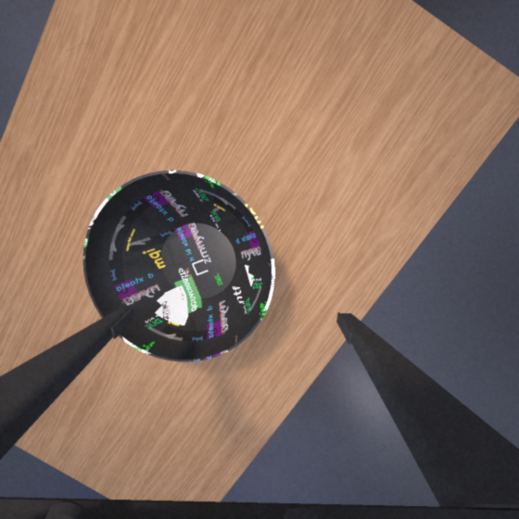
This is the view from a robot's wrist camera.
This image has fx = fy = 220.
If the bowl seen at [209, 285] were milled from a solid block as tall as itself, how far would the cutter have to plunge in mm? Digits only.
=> 39
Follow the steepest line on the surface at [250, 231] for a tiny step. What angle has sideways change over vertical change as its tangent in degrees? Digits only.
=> 34
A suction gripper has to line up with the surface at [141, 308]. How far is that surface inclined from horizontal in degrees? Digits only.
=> 54
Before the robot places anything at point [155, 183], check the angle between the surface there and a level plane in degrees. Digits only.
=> 66
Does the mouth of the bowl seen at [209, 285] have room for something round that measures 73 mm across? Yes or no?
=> yes
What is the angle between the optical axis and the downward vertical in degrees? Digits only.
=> 9
